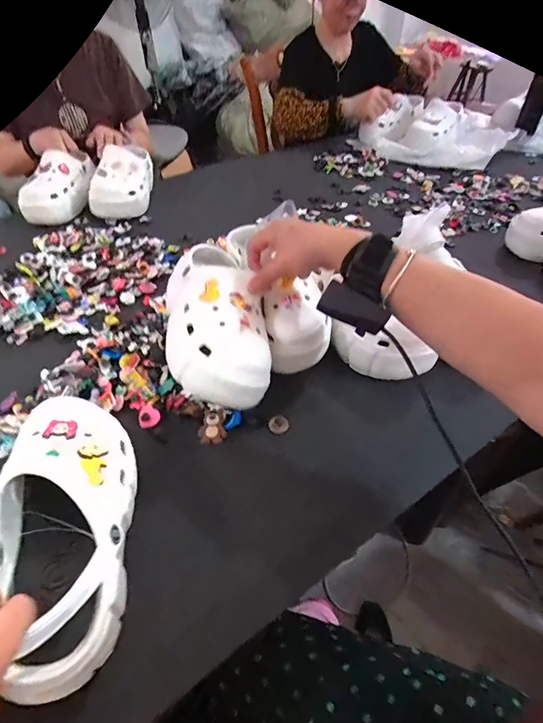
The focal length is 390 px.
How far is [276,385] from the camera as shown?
509mm

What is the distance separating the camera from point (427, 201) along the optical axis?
942 millimetres

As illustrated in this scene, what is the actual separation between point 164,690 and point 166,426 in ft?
0.83

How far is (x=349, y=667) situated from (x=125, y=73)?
132.3 cm

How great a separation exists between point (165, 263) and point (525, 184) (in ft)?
3.23

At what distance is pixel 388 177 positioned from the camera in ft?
3.38

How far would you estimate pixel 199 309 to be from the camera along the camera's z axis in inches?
17.55

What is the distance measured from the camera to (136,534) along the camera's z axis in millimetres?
421

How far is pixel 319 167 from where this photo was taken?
106.5 cm

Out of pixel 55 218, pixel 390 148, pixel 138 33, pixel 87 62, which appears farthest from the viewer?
pixel 138 33

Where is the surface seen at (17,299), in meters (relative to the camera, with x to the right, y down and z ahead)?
(-0.409, -0.100, 0.626)

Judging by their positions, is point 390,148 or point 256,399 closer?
point 256,399

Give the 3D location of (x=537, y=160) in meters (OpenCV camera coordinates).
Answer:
(0.812, -0.615, 1.189)

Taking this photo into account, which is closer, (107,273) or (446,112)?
(107,273)

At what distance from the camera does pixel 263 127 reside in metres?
1.51

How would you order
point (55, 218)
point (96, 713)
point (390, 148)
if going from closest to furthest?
1. point (96, 713)
2. point (55, 218)
3. point (390, 148)

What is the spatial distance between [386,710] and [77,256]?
0.80 metres

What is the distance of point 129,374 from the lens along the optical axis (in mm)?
514

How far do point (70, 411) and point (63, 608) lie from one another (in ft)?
0.60

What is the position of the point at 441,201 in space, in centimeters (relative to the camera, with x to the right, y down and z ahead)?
(41.2, -38.8, 94.2)

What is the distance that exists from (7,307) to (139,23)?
2.35 m

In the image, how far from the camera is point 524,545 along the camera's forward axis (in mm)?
362
